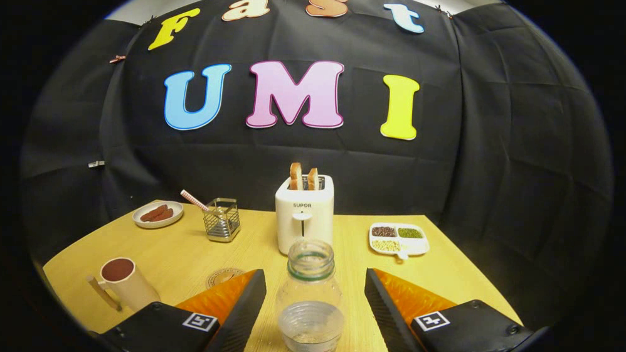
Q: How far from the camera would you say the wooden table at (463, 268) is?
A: ~32.2 cm
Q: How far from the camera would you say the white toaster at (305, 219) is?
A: ~38.8 cm
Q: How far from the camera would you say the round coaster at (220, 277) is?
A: ~32.8 cm
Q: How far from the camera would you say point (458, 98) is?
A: ~70.0 cm
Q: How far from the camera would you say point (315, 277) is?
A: ~13.0 cm
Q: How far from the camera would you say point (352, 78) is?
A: ~68.5 cm
